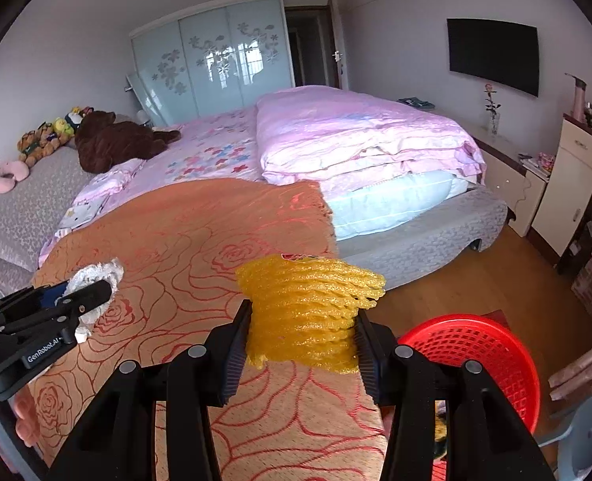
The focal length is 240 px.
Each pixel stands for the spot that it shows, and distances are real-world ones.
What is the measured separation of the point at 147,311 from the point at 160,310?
0.060ft

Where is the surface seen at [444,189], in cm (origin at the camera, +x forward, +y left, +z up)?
(77.0, -54.9, 19.4)

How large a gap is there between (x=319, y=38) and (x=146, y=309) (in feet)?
13.622

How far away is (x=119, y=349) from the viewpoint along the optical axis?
0.186 meters

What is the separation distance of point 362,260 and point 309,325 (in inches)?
27.27

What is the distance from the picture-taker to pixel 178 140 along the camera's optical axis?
1.494m

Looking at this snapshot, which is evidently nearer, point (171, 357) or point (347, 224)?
point (171, 357)

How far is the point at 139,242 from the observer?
0.324 metres

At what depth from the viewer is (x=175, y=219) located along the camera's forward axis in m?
0.359

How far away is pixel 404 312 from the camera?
82.5 centimetres

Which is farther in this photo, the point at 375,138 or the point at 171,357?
the point at 375,138

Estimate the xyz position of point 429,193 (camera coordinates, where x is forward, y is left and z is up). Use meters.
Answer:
(0.756, -0.470, 0.168)

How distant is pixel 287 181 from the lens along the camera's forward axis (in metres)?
0.677

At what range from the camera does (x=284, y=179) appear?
26.55 inches

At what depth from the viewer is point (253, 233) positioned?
30.4 centimetres

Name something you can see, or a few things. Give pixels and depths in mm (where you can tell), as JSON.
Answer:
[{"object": "yellow foam net", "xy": [309, 313]}, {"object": "bed", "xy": [342, 145], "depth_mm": 663}, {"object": "wooden floor", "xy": [481, 271], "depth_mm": 874}, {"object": "grey chair", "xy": [579, 429]}, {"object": "red basket", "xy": [481, 350], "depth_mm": 216}]

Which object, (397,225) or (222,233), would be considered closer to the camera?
(222,233)

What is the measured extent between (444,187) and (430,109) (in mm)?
1640
